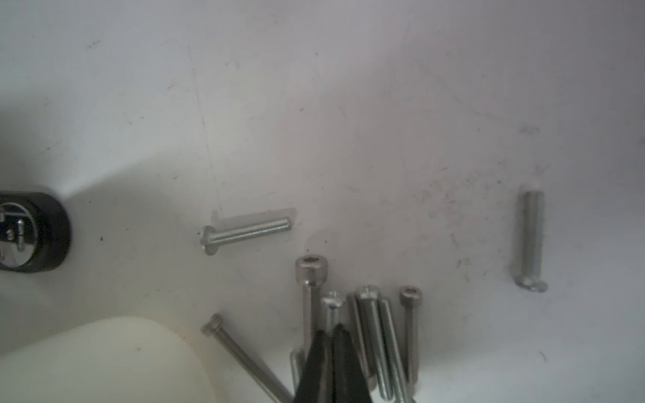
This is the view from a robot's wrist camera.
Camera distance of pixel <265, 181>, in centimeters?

~10.7 cm.

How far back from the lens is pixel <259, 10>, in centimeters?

~10.5 cm.

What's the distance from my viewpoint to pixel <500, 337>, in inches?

~3.8 in.

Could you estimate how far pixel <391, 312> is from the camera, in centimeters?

~10.0 cm.

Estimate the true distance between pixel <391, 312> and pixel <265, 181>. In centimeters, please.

~7.1 cm.

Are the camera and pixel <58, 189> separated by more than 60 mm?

Yep.

